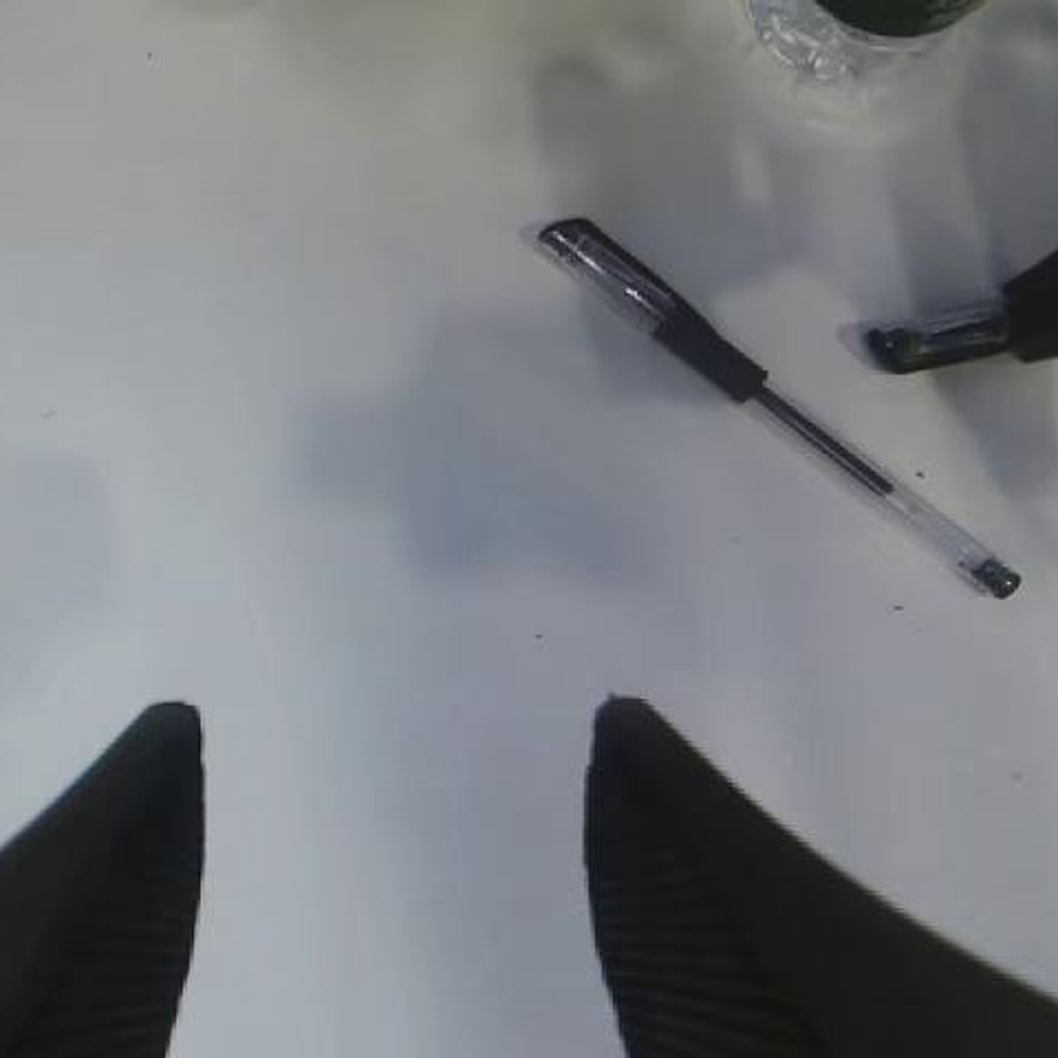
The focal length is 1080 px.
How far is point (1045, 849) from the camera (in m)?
0.28
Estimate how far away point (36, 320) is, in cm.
27.0
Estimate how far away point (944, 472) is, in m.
0.29
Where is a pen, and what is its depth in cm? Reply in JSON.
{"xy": [578, 243], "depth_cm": 28.1}
